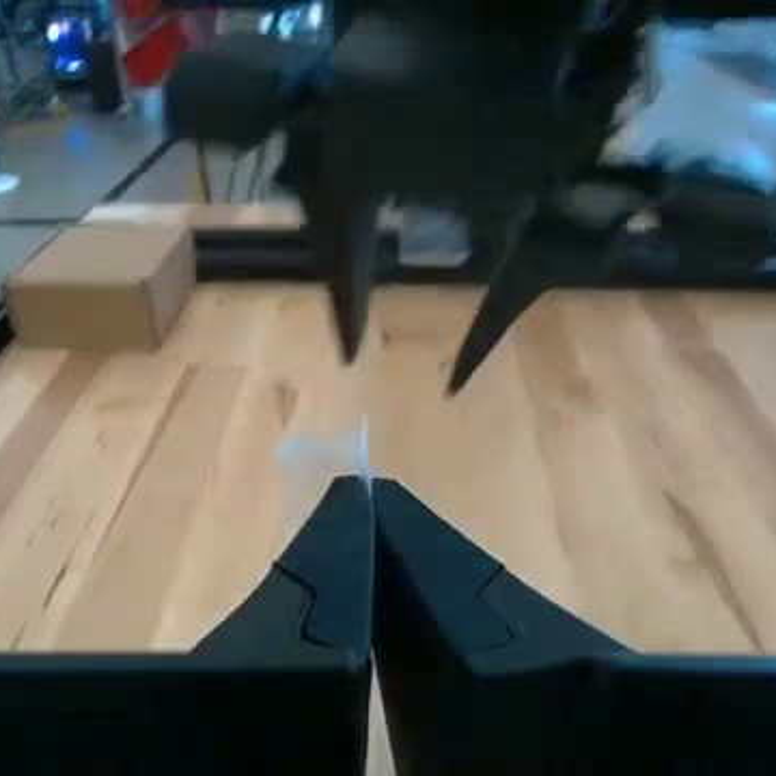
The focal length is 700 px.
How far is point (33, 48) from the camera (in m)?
3.604
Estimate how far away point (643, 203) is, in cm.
19.9
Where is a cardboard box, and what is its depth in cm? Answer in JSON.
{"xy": [95, 294], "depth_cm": 46.7}
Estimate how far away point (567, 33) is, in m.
0.151
